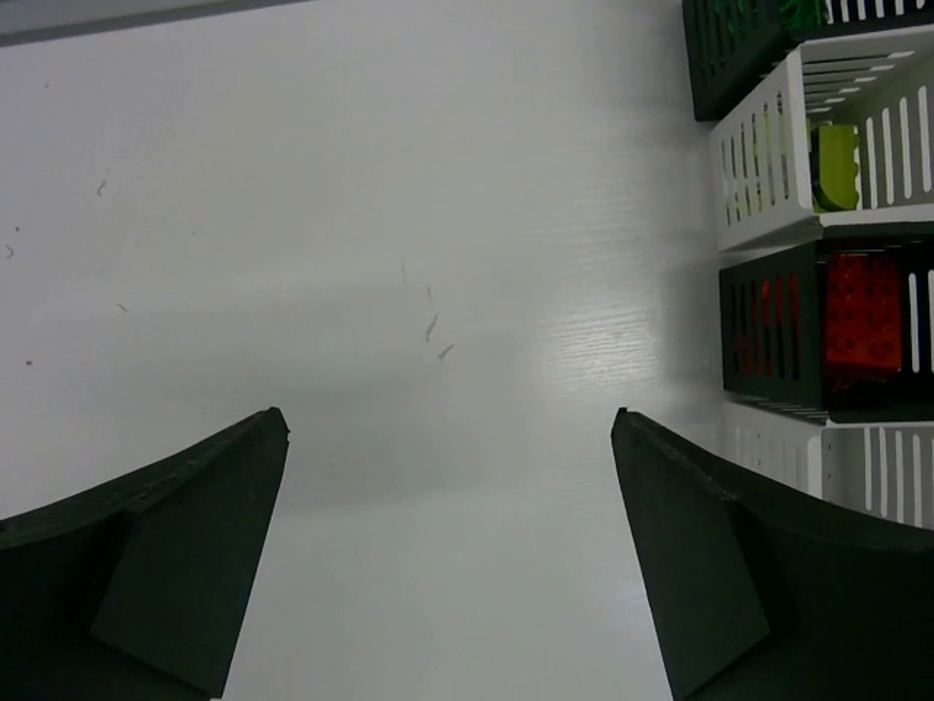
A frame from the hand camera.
Based on this photo, does the black slatted bin @ x=737, y=37 appear left of the end effector? (Y/N)
N.
If the gripper were moved 10 centimeters forward, would its fingertips pass beyond the black slatted bin @ x=737, y=37? (Y/N)
N.
Moving right, would the white slatted bin @ x=870, y=81 be retreating from the gripper? (Y/N)
Y.
fingertips past the white slatted bin @ x=870, y=81 after moving the gripper 12 centimeters forward? (Y/N)
N.
